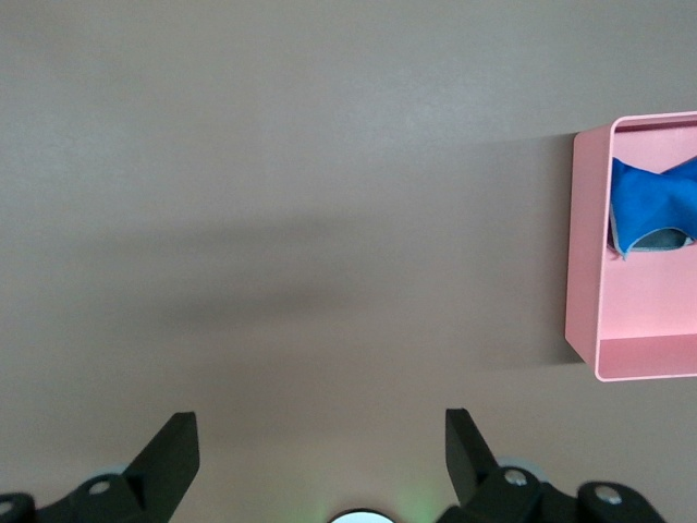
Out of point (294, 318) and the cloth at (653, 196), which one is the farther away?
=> Point (294, 318).
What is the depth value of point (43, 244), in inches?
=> Approximately 23.7 in.
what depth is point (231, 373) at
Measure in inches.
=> Approximately 25.4 in.
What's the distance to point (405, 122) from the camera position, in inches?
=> Approximately 21.8 in.
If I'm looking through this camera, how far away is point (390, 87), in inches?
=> Approximately 21.4 in.
